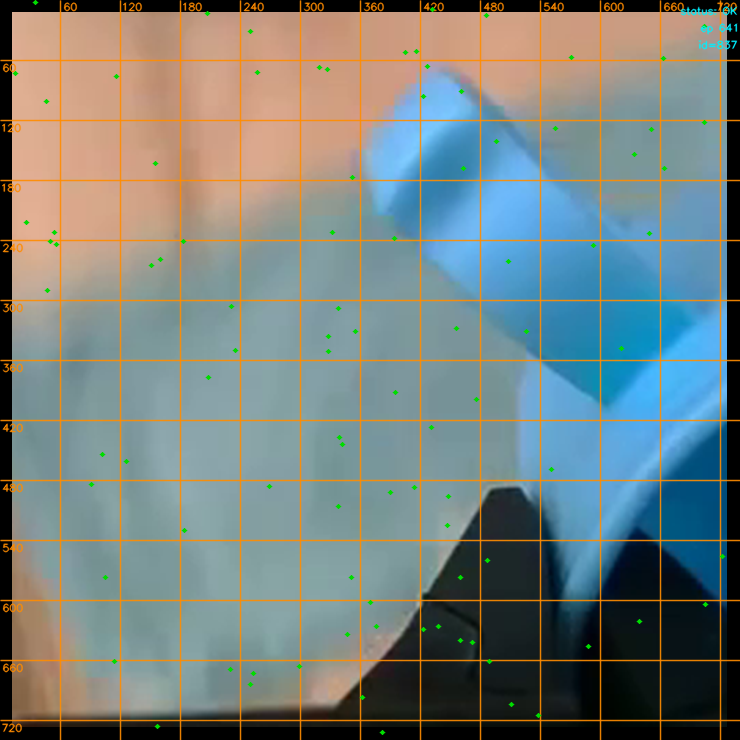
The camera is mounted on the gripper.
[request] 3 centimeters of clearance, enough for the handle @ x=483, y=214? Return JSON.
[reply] {"estimate": true}
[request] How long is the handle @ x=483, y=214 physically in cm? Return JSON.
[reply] {"estimate_cm": 3.5}
